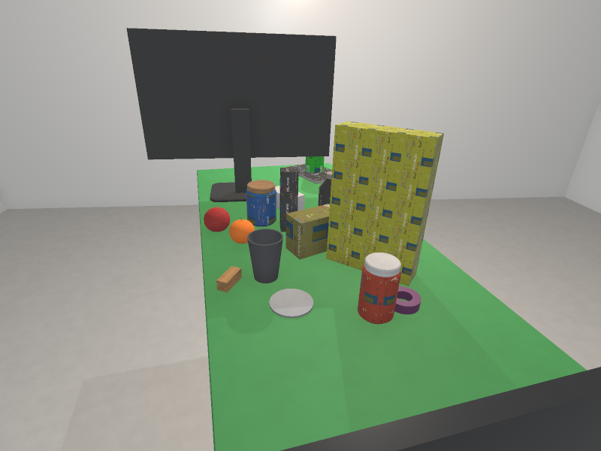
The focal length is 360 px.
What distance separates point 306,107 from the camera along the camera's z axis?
1143mm

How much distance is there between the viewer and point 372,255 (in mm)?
636

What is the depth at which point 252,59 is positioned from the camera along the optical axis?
1056 millimetres

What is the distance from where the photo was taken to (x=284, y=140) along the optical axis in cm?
117.7

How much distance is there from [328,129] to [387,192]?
55.0 centimetres

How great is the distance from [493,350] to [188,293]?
192.1 cm

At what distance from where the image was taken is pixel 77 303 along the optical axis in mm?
2099

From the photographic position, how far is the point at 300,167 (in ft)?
4.888

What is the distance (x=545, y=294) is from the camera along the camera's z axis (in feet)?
7.555

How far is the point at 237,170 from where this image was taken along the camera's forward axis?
1.167 meters

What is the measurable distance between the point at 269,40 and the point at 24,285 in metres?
2.239

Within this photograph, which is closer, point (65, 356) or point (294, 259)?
point (294, 259)

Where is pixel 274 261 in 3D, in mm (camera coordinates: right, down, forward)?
(-53, 75, 730)

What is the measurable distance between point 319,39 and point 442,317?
2.808ft

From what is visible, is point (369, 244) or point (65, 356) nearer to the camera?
point (369, 244)

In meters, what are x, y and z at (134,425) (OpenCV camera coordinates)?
(-0.668, 0.801, 1.428)

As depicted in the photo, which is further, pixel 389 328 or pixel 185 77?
pixel 185 77
